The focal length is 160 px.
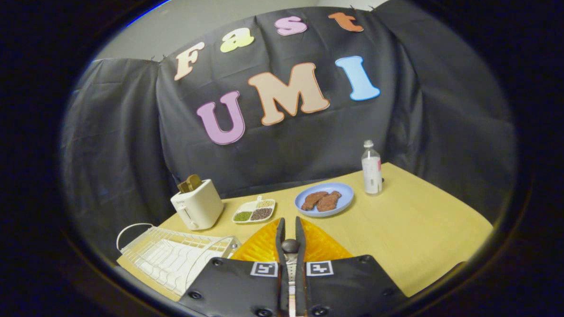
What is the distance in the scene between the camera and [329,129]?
0.743 metres

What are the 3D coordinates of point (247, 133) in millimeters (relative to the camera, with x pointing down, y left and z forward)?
(-157, 189, 826)

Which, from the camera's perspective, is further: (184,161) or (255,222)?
(184,161)

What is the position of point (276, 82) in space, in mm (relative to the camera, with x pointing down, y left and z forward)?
(-453, 35, 727)

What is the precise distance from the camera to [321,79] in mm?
686

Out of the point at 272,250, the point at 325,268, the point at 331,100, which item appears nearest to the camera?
the point at 325,268

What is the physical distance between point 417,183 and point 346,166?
39.8 cm

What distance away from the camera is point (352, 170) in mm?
740

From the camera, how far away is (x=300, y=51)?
657 millimetres

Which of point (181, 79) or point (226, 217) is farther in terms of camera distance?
point (181, 79)

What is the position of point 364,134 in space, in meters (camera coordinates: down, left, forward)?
(-0.137, -0.406, 0.687)

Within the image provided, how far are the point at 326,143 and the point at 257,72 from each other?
0.587m

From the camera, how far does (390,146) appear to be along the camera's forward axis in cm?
65.2

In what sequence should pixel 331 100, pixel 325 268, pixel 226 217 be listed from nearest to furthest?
pixel 325 268, pixel 226 217, pixel 331 100

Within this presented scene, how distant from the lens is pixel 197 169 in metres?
0.918

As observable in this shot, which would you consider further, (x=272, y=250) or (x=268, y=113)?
(x=268, y=113)

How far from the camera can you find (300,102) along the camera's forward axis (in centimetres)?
73.9

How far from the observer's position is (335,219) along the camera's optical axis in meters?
0.373

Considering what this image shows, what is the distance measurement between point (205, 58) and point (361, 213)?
1.264 m

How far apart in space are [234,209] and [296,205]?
0.968 feet

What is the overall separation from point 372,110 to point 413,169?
0.432 m

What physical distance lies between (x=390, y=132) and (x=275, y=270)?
829mm

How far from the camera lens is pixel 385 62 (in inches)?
21.28
